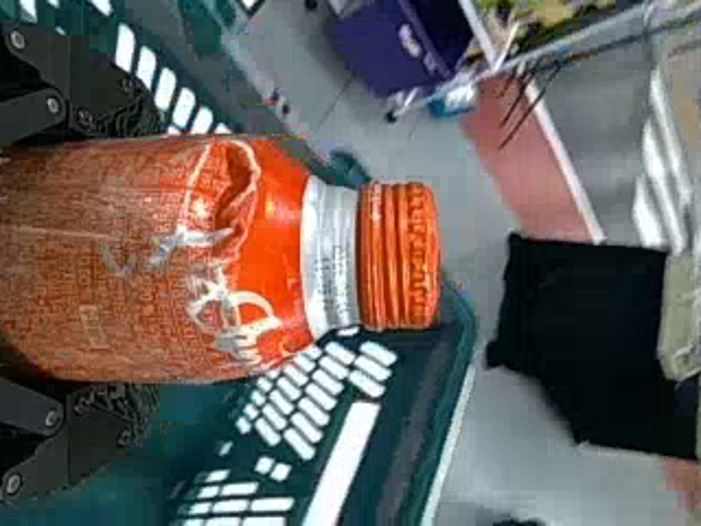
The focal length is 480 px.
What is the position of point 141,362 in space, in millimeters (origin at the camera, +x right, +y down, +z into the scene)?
(-58, 28, 131)

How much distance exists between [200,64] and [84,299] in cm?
15.1

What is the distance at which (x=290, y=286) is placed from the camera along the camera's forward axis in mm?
127

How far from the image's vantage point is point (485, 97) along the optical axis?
2530 millimetres

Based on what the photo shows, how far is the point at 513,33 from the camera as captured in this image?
176.3cm

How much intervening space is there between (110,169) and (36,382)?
0.07 m

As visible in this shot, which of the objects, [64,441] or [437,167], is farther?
[437,167]

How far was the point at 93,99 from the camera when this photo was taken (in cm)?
14.2

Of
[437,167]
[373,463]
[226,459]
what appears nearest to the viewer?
[373,463]

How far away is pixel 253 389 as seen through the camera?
1.519ft

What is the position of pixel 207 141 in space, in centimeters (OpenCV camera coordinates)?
(-4.0, -3.4, 13.1)

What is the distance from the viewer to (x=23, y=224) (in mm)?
127

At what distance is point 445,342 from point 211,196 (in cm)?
26.5

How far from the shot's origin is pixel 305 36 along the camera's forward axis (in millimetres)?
1662

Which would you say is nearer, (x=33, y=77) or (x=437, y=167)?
(x=33, y=77)

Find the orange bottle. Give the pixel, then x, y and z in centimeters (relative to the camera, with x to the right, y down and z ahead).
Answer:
[154, 257], at (-4.9, -0.1, 11.8)

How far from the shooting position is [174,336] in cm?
12.4

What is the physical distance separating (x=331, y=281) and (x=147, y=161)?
0.195 ft
